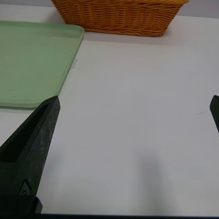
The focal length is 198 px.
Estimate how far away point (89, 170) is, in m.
0.20
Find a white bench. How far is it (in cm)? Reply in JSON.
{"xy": [152, 90], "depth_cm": 29.6}
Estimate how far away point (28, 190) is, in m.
0.08
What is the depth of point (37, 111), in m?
0.10
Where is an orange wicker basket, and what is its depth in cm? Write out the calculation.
Position in the image: (118, 16)
Edges: (62, 18), (173, 18)
Span in pixels = 173 - 62 = 111 px
Actual span ≈ 23.6 cm
Distance from the camera = focal length × actual span / span in pixels = 198 × 23.6 / 111 = 42.1 cm
